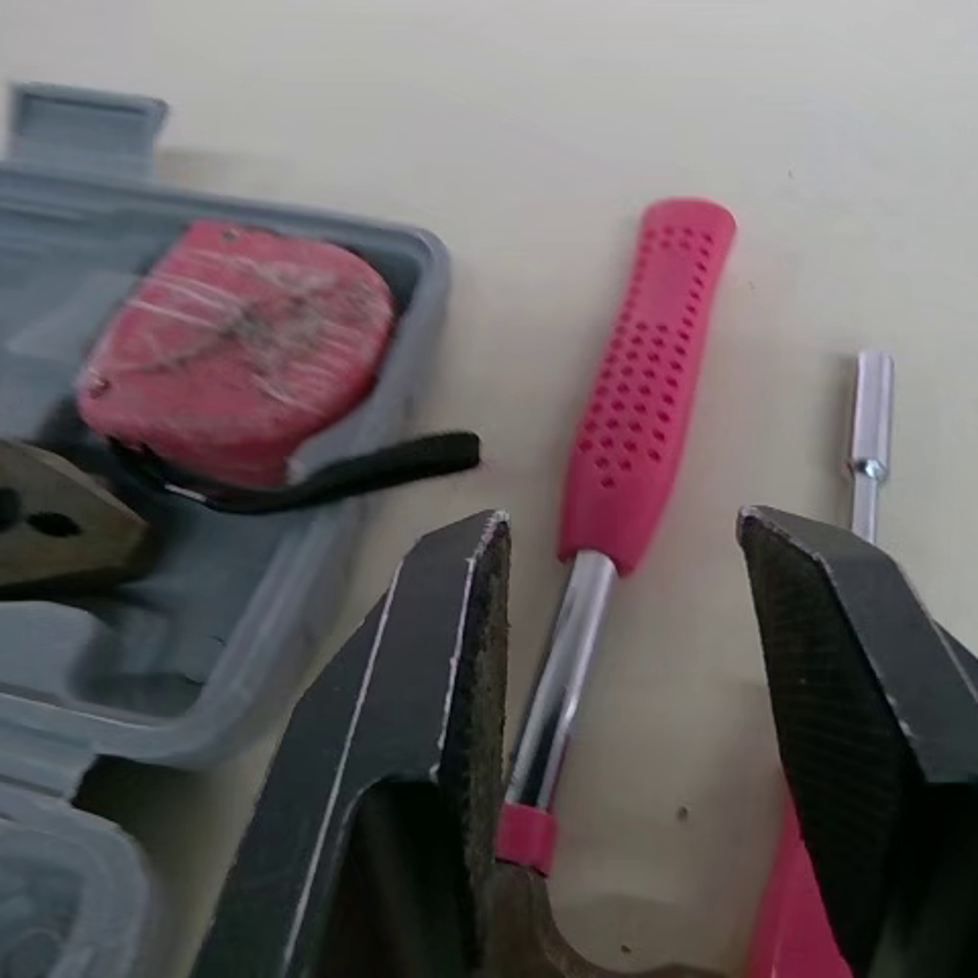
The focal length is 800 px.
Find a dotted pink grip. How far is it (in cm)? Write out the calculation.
Location: (628, 449)
Edges: (599, 370), (693, 396)
Size in the image = sqrt((693 - 599)^2 + (396 - 370)^2) = 98 px
True size ≈ 2.1 cm
Distance = focal length * true size / size in the image = 800 * 2.1 / 98 = 17.1 cm
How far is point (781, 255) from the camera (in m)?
0.208
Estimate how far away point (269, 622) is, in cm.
12.4
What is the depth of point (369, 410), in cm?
15.1
